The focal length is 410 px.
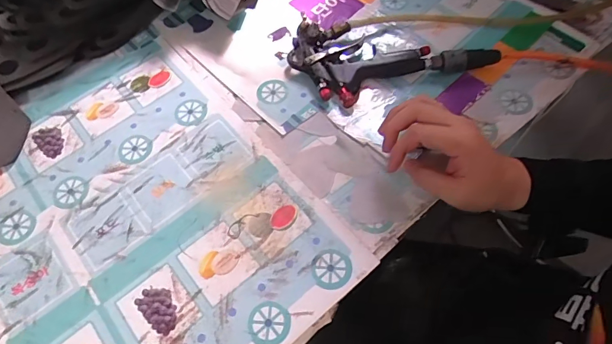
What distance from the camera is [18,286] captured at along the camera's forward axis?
0.42 m

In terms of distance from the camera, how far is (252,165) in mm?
472

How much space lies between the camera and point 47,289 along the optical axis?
1.360ft

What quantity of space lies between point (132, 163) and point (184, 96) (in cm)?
10.9

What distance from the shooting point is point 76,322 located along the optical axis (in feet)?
1.30

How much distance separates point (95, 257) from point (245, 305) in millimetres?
170

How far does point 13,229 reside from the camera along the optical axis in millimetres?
449

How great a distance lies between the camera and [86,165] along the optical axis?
1.577 feet

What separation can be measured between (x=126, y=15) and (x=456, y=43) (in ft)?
1.49

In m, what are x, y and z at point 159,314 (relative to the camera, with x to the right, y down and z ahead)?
(-0.143, 0.139, 0.397)

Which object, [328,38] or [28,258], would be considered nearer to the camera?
[28,258]

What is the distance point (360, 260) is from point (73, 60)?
1.497 feet

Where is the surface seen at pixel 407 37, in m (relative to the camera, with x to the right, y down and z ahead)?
(0.140, -0.187, 0.567)

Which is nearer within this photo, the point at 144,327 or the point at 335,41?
the point at 144,327

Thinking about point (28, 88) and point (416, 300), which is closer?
point (28, 88)

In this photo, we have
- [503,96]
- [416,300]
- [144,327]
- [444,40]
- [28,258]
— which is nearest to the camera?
[144,327]

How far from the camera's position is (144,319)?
15.56 inches

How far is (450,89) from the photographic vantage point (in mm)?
519

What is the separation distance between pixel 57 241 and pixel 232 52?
31.5 cm

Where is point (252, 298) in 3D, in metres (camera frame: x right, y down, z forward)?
(-0.052, 0.124, 0.399)

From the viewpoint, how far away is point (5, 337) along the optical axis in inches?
15.46

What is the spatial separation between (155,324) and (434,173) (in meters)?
0.31

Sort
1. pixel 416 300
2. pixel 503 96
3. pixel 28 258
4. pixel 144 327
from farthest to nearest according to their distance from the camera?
pixel 416 300 → pixel 503 96 → pixel 28 258 → pixel 144 327
